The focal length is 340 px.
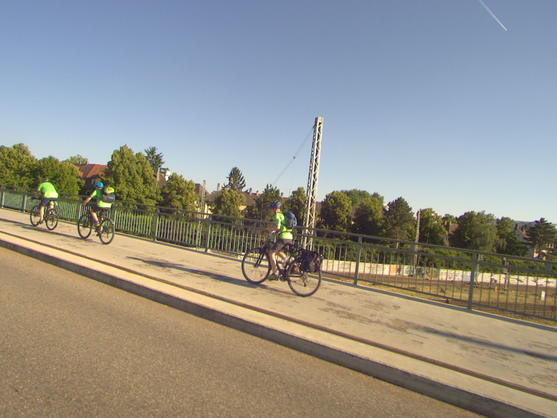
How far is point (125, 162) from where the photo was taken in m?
68.5

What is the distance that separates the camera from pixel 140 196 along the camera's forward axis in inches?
2696

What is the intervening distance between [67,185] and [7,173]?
17.8 meters

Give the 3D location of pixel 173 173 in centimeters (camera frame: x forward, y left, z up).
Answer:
(7546, 2346, 751)

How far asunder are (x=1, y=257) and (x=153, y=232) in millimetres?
5347

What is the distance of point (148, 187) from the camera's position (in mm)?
71034

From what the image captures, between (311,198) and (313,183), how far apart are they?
89cm

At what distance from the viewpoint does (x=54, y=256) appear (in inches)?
275

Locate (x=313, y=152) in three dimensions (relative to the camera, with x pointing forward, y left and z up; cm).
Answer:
(2087, -205, 326)

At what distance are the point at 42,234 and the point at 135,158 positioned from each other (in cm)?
6553

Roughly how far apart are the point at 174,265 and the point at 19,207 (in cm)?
1418

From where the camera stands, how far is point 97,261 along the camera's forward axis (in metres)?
7.00

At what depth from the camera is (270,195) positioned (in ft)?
225

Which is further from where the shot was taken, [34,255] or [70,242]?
[70,242]

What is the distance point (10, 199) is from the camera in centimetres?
1733

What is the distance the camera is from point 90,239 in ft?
32.4

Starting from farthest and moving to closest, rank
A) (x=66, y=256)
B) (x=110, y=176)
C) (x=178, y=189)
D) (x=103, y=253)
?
(x=178, y=189)
(x=110, y=176)
(x=103, y=253)
(x=66, y=256)

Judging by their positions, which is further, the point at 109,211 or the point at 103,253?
the point at 109,211

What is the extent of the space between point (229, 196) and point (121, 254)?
2738 inches

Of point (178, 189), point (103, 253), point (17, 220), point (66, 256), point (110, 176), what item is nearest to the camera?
point (66, 256)

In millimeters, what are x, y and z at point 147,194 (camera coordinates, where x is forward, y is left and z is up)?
(70016, 27220, 2920)

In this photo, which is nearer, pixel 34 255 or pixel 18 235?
pixel 34 255

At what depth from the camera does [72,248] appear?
8.08 metres
